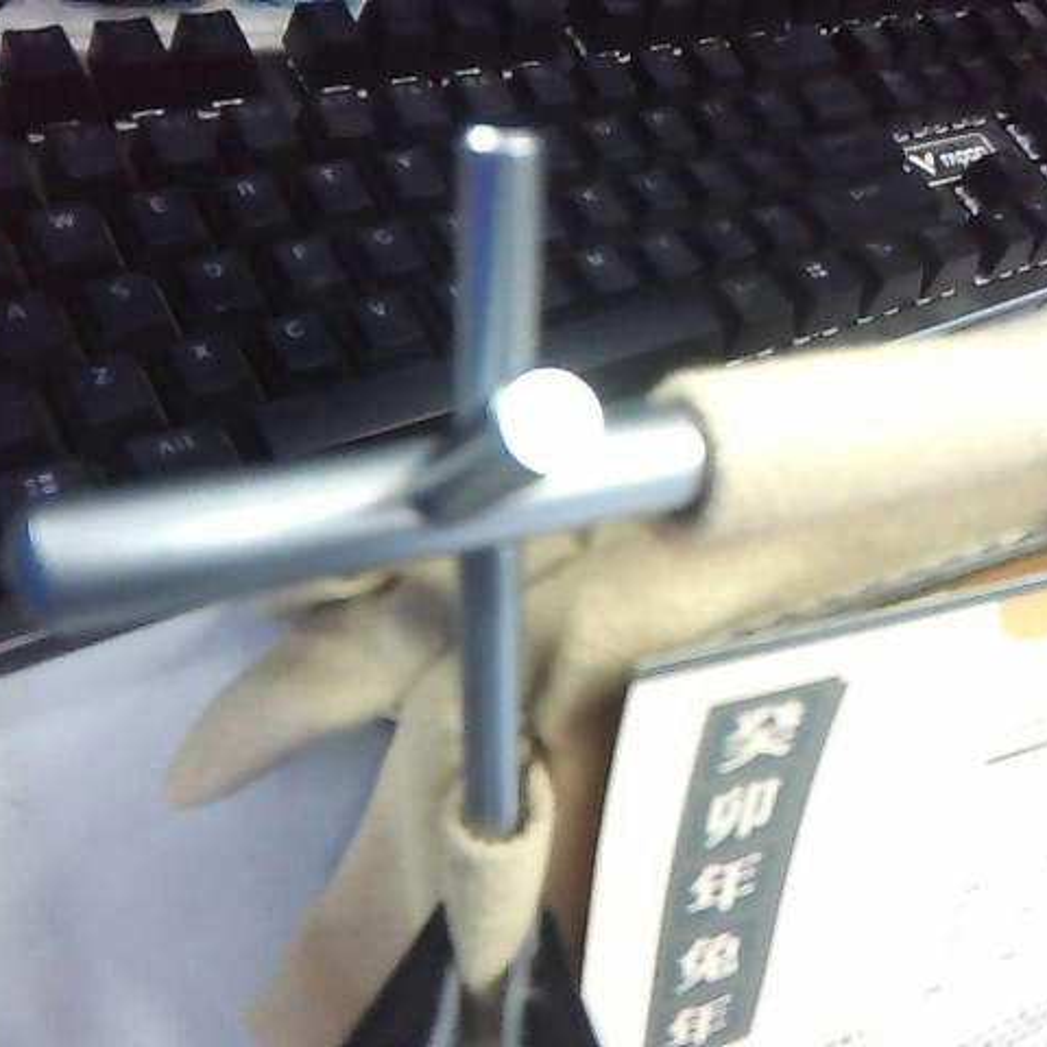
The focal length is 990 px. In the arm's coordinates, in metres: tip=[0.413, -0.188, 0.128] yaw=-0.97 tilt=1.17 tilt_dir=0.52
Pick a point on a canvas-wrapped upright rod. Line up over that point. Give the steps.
Canvas-wrapped upright rod: at (494, 723)
Going straight down, the gripper lands at: (490, 922)
Error right in the image ~ -0.005 m
Error up in the image ~ 0.007 m
Image right, in the arm's axes = (cos(yaw), sin(yaw)) = (cos(-0.97), sin(-0.97)) = (0.565, -0.825)
Image up, in the arm's axes = (-sin(yaw), cos(yaw)) = (0.825, 0.565)
Move = error right * image right + error up * image up = -0.005 * (0.565, -0.825) + 0.007 * (0.825, 0.565) = (0.003, 0.008) m
Goal = tip + move = (0.413, -0.188) + (0.003, 0.008) = (0.416, -0.180) m
Distance to move = sqrt(0.003**2 + 0.008**2) = 0.009 m
Lined up before moving (within 0.02 m)? 0.009 < 0.02, so yes
